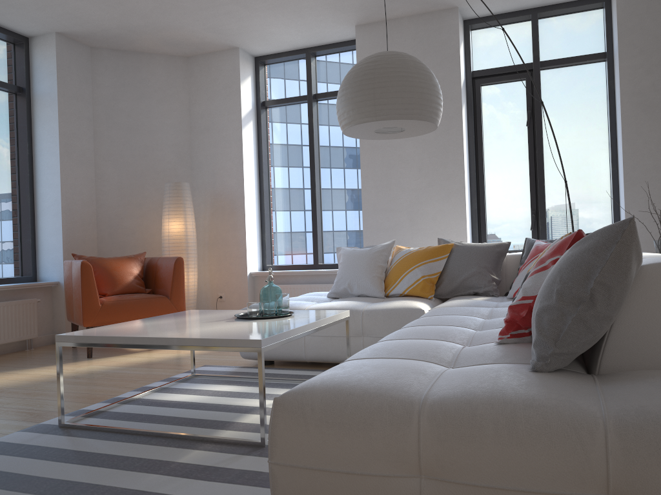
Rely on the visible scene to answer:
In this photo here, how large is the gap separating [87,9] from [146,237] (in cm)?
226

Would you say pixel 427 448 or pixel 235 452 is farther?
pixel 235 452

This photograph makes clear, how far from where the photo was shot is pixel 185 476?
202 centimetres

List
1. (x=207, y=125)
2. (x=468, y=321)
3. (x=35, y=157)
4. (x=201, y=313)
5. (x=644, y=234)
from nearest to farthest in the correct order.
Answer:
(x=468, y=321)
(x=201, y=313)
(x=644, y=234)
(x=35, y=157)
(x=207, y=125)

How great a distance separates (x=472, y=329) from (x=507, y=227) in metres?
3.18

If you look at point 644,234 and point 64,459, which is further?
point 644,234

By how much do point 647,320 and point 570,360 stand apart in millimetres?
262

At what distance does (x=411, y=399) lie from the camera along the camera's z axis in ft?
4.74

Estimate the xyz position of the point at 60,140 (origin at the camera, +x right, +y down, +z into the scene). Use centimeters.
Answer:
(-260, -103, 550)

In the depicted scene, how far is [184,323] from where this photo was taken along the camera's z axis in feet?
9.67

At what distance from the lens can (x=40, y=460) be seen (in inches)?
88.3

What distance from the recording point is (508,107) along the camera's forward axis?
5.56 m

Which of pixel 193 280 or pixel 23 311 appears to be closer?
pixel 23 311

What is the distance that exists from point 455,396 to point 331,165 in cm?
497

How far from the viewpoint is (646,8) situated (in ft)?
15.5

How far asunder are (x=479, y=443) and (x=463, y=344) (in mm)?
946

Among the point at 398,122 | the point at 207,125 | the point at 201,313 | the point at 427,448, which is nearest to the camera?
the point at 427,448

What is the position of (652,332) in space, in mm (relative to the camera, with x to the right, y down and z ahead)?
(930, 245, 1651)

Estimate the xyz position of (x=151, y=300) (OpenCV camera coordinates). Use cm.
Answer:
(-153, 46, 491)

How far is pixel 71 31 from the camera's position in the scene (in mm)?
5510

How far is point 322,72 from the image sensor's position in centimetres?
625

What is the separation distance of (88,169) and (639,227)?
518 cm

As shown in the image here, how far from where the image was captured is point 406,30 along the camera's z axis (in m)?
5.44
